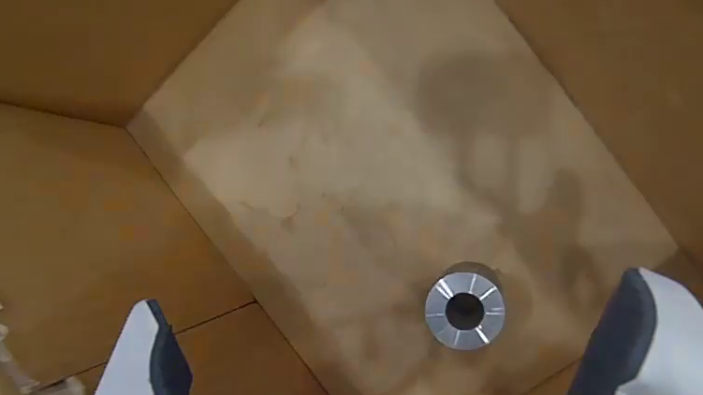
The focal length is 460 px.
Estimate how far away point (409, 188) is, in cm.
26.4
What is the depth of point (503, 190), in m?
0.25
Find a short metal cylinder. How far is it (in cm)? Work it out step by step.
Location: (466, 305)
Edges: (465, 269), (465, 350)
Apparent span = 350 − 269 = 81 px
Real span ≈ 3.9 cm
Distance = focal length × real span / apparent span = 460 × 3.9 / 81 = 22.1 cm
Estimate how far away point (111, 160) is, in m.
0.26
